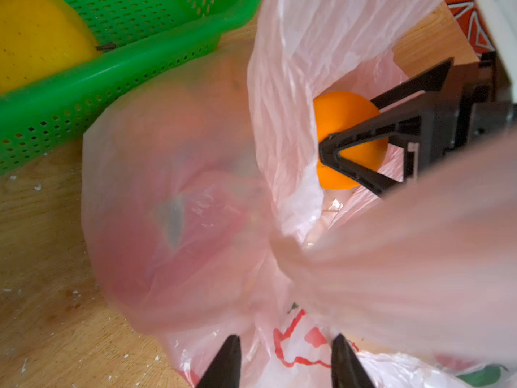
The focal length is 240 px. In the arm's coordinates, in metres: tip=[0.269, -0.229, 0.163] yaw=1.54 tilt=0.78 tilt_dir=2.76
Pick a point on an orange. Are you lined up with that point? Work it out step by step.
Orange: pixel (342, 109)
Spot straight below the gripper: (256, 328)
Gap right in the image ≈ 0.053 m
Gap up in the image ≈ 0.131 m
Image right, in the arm's axes = (cos(yaw), sin(yaw)) = (cos(1.54), sin(1.54)) = (0.031, 1.000)
Image up, in the arm's axes = (-sin(yaw), cos(yaw)) = (-1.000, 0.031)
Move = gap right × image right + gap up × image up = 0.053 × (0.031, 1.000) + 0.131 × (-1.000, 0.031) = (-0.129, 0.057) m
Target = tip + move = (0.269, -0.229) + (-0.129, 0.057) = (0.140, -0.172) m
Distance to move = √((-0.129)² + 0.057²) = 0.141 m
Lined up (within 0.02 m)? 0.141 ≥ 0.02, so no
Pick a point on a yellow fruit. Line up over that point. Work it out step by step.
Yellow fruit: pixel (27, 38)
Spot straight below the gripper: (256, 328)
Gap right in the image ≈ -0.145 m
Gap up in the image ≈ 0.160 m
Image right, in the arm's axes = (cos(yaw), sin(yaw)) = (cos(1.54), sin(1.54)) = (0.031, 1.000)
Image up, in the arm's axes = (-sin(yaw), cos(yaw)) = (-1.000, 0.031)
Move = gap right × image right + gap up × image up = -0.145 × (0.031, 1.000) + 0.160 × (-1.000, 0.031) = (-0.164, -0.140) m
Target = tip + move = (0.269, -0.229) + (-0.164, -0.140) = (0.105, -0.369) m
Distance to move = √((-0.164)² + (-0.140)²) = 0.216 m
Lined up already (within 0.02 m)? 0.216 ≥ 0.02, so no
